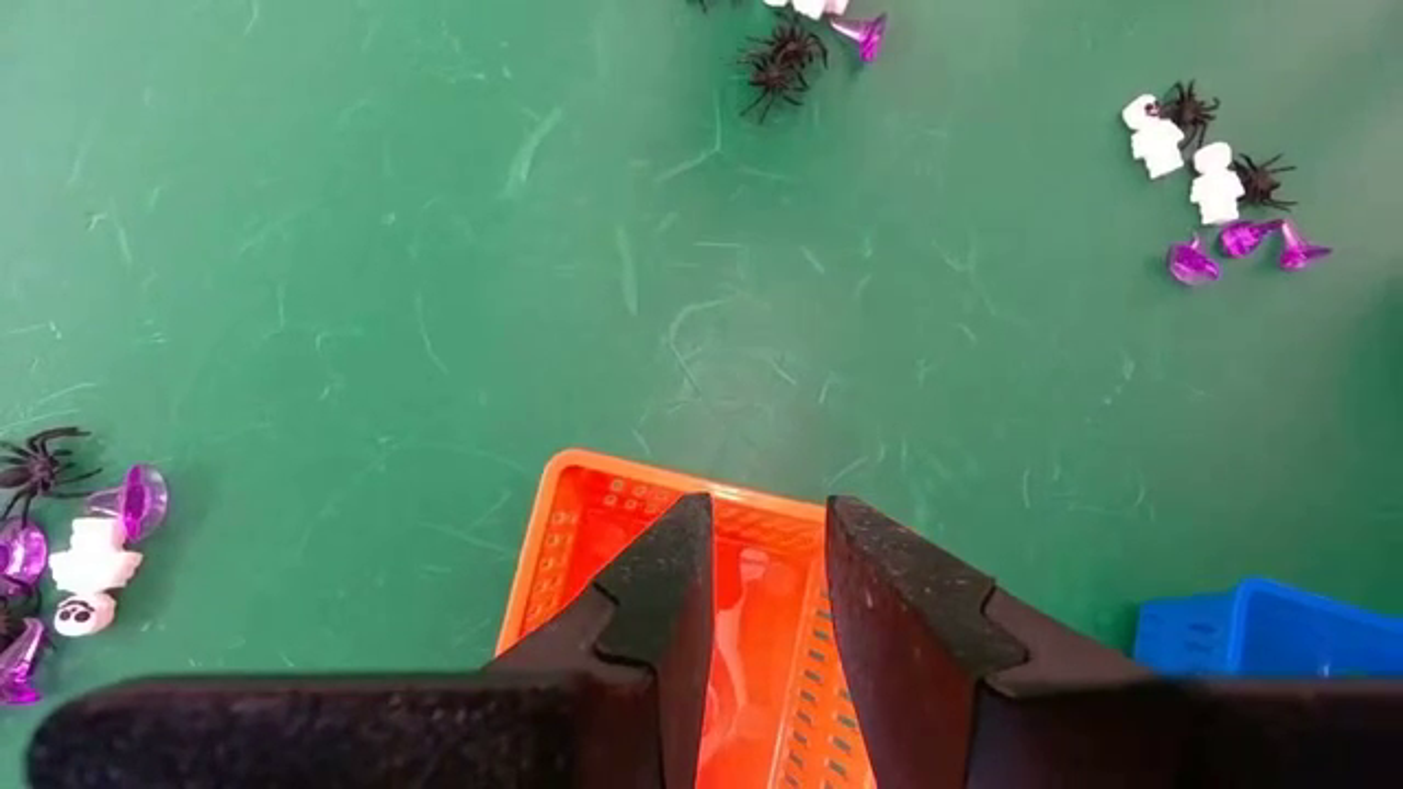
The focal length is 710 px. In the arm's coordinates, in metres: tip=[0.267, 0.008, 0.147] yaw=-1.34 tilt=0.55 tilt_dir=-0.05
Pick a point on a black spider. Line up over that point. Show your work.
Black spider: at (36, 463)
Going straight down, the gripper lands at: (666, 527)
Offset right in the image ~ -0.202 m
Offset up in the image ~ 0.019 m
Image right, in the arm's axes = (cos(yaw), sin(yaw)) = (cos(-1.34), sin(-1.34)) = (0.229, -0.973)
Image up, in the arm's axes = (-sin(yaw), cos(yaw)) = (0.973, 0.229)
Move = offset right * image right + offset up * image up = -0.202 * (0.229, -0.973) + 0.019 * (0.973, 0.229) = (-0.028, 0.201) m
Goal = tip + move = (0.267, 0.008) + (-0.028, 0.201) = (0.239, 0.209) m
Distance to move = sqrt((-0.028)**2 + 0.201**2) = 0.203 m
Already lined up (within 0.02 m)? 0.203 >= 0.02, so no
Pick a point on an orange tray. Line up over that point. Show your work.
Orange tray: at (781, 741)
Going straight down, the gripper lands at: (666, 527)
Offset right in the image ~ 0.041 m
Offset up in the image ~ -0.075 m
Image right, in the arm's axes = (cos(yaw), sin(yaw)) = (cos(-1.34), sin(-1.34)) = (0.229, -0.973)
Image up, in the arm's axes = (-sin(yaw), cos(yaw)) = (0.973, 0.229)
Move = offset right * image right + offset up * image up = 0.041 * (0.229, -0.973) + (-0.075) * (0.973, 0.229) = (-0.064, -0.057) m
Goal = tip + move = (0.267, 0.008) + (-0.064, -0.057) = (0.203, -0.049) m
Distance to move = sqrt((-0.064)**2 + (-0.057)**2) = 0.086 m
Already lined up (within 0.02 m)? 0.086 >= 0.02, so no
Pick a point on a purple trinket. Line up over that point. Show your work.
Purple trinket: at (1191, 264)
Going straight down, the gripper lands at: (666, 527)
Offset right in the image ~ 0.224 m
Offset up in the image ~ 0.111 m
Image right, in the arm's axes = (cos(yaw), sin(yaw)) = (cos(-1.34), sin(-1.34)) = (0.229, -0.973)
Image up, in the arm's axes = (-sin(yaw), cos(yaw)) = (0.973, 0.229)
Move = offset right * image right + offset up * image up = 0.224 * (0.229, -0.973) + 0.111 * (0.973, 0.229) = (0.159, -0.193) m
Goal = tip + move = (0.267, 0.008) + (0.159, -0.193) = (0.426, -0.185) m
Distance to move = sqrt(0.159**2 + (-0.193)**2) = 0.250 m
Already lined up (within 0.02 m)? 0.250 >= 0.02, so no
